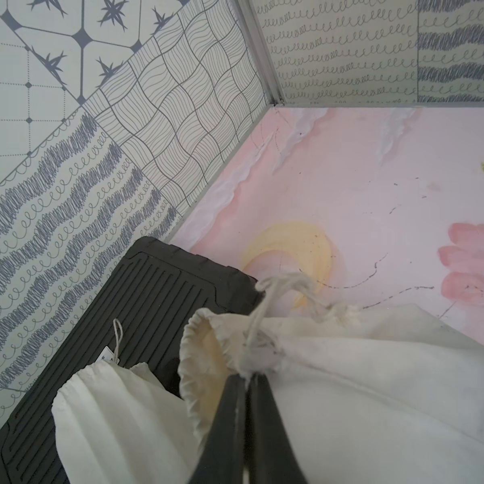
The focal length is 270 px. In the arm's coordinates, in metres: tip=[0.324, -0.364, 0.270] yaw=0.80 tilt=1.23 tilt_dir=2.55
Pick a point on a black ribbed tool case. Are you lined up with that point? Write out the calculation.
Black ribbed tool case: at (164, 281)
Where the gripper would land if lowered straight down: (365, 451)
Error right in the picture ~ -0.218 m
Error up in the picture ~ 0.193 m
Picture right, in the arm's axes = (cos(yaw), sin(yaw)) = (cos(0.80), sin(0.80)) = (0.697, 0.717)
Picture up, in the arm's axes = (-sin(yaw), cos(yaw)) = (-0.717, 0.697)
Move = error right * picture right + error up * picture up = -0.218 * (0.697, 0.717) + 0.193 * (-0.717, 0.697) = (-0.290, -0.022) m
Goal = tip + move = (0.324, -0.364) + (-0.290, -0.022) = (0.034, -0.386) m
Distance to move = sqrt((-0.290)**2 + (-0.022)**2) = 0.291 m
Lined up (within 0.02 m)? 0.291 >= 0.02, so no
